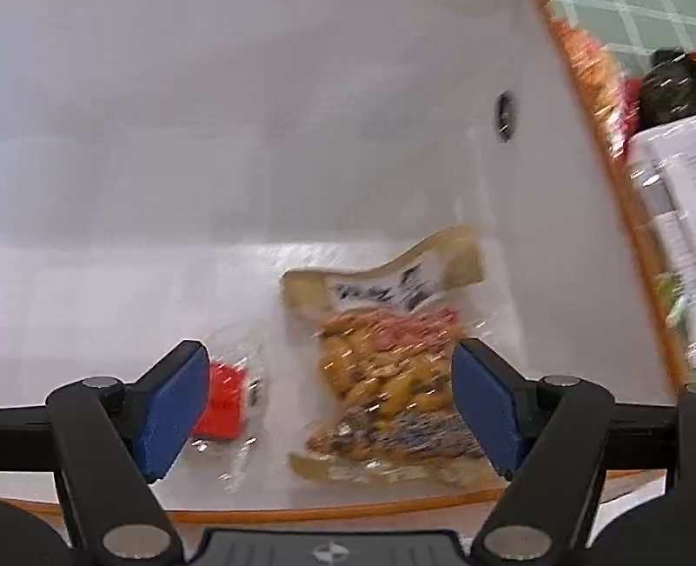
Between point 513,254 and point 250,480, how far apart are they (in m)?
0.155

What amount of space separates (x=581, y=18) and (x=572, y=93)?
0.786 feet

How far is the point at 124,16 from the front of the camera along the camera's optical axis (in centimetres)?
25.8

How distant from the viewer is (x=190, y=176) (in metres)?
0.319

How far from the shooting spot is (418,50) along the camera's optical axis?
292 mm

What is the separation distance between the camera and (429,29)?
281 millimetres

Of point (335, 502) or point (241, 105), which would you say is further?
point (241, 105)

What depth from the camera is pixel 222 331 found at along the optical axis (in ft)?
0.935

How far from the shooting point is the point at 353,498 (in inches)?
9.95

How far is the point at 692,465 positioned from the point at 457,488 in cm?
18.7

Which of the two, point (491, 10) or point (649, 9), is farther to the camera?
point (649, 9)

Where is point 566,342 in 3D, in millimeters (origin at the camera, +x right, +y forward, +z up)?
(85, 244, -25)

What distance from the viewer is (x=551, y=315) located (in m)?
0.258

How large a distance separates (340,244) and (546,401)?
8.41 inches

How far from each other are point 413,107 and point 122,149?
154mm

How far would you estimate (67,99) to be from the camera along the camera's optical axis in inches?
11.75

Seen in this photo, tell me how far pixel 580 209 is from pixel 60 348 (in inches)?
8.95

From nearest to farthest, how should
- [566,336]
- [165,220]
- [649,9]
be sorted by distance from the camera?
1. [566,336]
2. [165,220]
3. [649,9]

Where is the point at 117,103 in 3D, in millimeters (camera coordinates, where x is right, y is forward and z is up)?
(-117, 305, 89)

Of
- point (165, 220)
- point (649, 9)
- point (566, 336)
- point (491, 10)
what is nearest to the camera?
point (566, 336)

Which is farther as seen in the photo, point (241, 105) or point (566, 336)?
point (241, 105)

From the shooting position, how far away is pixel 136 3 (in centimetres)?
25.2

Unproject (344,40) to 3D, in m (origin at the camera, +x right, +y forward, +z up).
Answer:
(-0.001, 0.283, 0.111)
